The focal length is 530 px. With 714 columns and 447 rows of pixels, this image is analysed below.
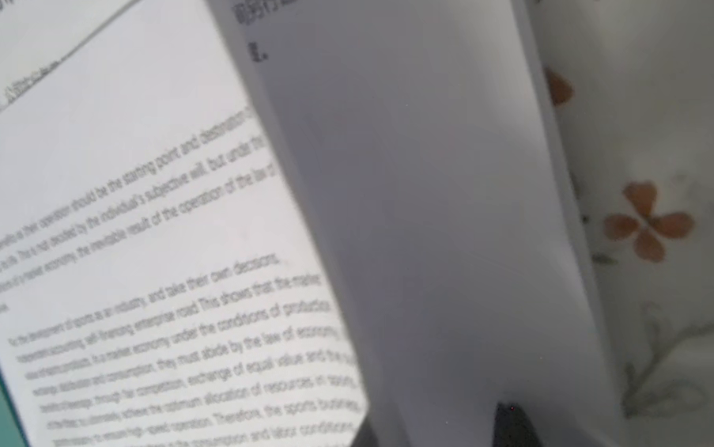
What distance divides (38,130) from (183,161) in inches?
1.95

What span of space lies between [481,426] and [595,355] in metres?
0.03

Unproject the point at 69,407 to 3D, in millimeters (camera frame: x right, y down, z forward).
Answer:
(-84, 50, 189)

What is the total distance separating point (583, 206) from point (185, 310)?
0.10 m

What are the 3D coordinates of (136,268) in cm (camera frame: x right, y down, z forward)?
(-5.4, 0.9, 15.0)

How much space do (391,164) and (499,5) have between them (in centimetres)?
3.4

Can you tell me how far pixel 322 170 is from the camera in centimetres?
10.7

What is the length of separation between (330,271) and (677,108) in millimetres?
72

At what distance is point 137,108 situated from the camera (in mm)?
129

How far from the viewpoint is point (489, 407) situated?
0.348 ft

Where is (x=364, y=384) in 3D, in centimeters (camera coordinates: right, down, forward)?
(0.3, 3.1, 12.2)

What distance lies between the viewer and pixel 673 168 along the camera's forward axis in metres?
0.07

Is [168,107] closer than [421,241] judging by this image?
No

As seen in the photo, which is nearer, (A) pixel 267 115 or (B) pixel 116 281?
(A) pixel 267 115

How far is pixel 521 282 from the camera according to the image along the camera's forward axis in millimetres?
92

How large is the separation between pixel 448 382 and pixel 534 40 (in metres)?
0.07

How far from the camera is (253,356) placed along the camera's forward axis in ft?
0.45

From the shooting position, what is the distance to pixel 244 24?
0.343 feet

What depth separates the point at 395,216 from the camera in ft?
0.33

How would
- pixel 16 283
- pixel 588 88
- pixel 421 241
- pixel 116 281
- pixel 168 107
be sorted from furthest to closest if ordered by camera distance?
pixel 16 283 > pixel 116 281 > pixel 168 107 > pixel 421 241 > pixel 588 88

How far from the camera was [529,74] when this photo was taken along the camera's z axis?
78 millimetres

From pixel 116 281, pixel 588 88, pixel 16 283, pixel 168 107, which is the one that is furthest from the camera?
pixel 16 283
